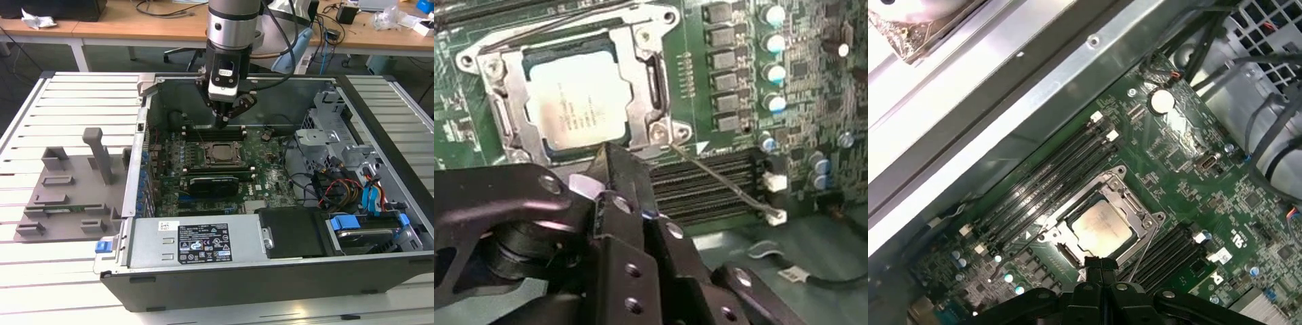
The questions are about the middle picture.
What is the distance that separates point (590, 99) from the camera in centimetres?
22.8

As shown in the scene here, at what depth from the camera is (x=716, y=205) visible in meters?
0.270

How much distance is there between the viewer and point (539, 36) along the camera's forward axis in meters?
0.217

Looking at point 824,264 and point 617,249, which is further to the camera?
point 824,264

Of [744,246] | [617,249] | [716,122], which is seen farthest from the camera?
[744,246]

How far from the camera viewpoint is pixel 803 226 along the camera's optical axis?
0.277 meters

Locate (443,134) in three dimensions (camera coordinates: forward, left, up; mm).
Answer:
(232, 105, 14)

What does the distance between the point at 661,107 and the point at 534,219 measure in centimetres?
14.5

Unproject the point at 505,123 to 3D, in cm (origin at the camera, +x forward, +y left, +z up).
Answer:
(22.8, 7.1, 1.9)

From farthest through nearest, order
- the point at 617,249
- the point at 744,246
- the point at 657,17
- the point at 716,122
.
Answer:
the point at 744,246 → the point at 716,122 → the point at 657,17 → the point at 617,249

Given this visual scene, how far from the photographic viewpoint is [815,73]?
0.248 m

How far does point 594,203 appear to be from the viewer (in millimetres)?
126

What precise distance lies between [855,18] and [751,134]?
6.9 centimetres

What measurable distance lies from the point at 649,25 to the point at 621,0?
17mm

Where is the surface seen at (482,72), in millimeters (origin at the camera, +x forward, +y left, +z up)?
(219, 79, 42)

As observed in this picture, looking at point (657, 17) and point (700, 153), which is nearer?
point (657, 17)

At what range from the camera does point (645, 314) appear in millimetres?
81

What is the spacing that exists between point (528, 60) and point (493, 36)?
0.019m

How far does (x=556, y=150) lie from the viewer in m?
0.237

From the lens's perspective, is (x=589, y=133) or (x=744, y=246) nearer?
(x=589, y=133)

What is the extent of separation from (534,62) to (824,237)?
0.572 feet

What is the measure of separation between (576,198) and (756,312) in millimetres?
52

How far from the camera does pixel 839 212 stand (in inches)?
10.64
